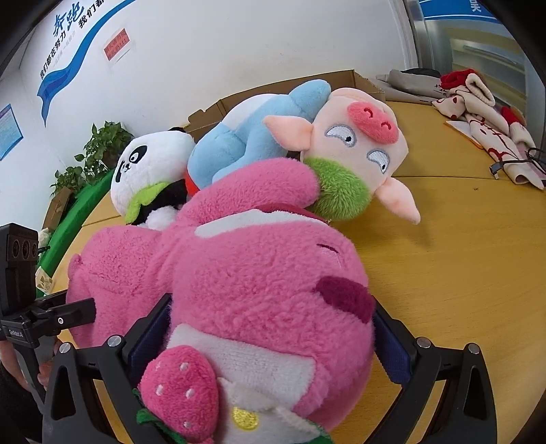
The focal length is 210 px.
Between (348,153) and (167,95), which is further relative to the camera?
(167,95)

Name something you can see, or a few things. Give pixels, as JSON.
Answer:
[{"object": "wooden table", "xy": [477, 260]}]

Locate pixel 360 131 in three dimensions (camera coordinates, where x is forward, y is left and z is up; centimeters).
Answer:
(12.4, -6.3, 7.3)

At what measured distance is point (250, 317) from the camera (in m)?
0.070

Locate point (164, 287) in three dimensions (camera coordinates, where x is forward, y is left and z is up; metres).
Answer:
(0.116, 0.065, -0.032)

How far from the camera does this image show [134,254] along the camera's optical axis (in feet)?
0.414

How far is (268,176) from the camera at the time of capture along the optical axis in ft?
0.423

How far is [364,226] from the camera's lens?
19.1 centimetres

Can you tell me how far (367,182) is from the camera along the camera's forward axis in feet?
0.458

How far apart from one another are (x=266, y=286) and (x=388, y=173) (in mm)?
130

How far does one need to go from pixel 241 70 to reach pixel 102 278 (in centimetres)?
103.9

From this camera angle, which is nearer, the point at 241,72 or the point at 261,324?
the point at 261,324

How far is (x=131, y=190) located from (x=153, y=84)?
109.5 centimetres

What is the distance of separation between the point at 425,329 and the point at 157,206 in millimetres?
301

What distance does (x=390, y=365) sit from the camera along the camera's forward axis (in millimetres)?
65

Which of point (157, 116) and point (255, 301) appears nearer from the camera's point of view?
point (255, 301)

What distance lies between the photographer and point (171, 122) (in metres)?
1.015

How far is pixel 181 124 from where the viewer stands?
102.1 cm
